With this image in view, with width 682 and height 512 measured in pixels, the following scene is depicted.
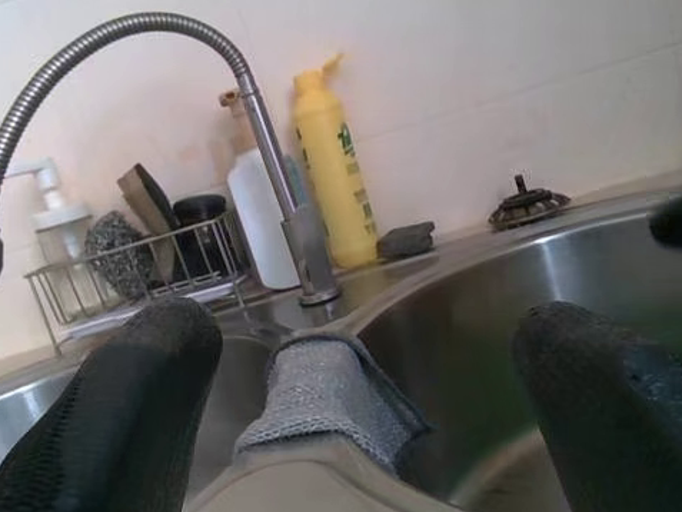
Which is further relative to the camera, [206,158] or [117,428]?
[206,158]

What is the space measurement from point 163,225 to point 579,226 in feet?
1.17

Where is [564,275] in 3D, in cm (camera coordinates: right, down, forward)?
(18.1, 1.6, 47.4)

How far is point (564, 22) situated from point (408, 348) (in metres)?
0.34

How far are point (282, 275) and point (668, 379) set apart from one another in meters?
0.48

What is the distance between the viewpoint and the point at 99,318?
54.9 cm

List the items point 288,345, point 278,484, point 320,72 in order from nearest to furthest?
point 278,484, point 288,345, point 320,72

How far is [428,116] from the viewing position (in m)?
0.56

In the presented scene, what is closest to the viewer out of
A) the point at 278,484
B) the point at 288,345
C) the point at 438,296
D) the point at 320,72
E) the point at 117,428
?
the point at 117,428

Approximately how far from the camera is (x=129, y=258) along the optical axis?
54.0cm

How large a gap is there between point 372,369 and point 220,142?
0.31 metres

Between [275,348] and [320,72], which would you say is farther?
[320,72]

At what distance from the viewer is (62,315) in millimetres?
566

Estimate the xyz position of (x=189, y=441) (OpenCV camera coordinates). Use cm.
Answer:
(-2.3, 2.8, 8.7)

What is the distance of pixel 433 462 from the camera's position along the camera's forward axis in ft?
1.36

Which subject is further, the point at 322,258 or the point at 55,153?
the point at 55,153

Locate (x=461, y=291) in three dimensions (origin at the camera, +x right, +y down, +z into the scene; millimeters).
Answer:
(97, 28, 472)

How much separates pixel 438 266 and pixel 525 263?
7.1 cm

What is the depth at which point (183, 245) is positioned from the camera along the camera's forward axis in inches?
21.15

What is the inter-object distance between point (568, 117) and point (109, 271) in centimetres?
46.2

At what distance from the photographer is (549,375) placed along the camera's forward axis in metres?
0.09

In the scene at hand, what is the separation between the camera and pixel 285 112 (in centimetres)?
56.2

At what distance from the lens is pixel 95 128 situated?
578 mm
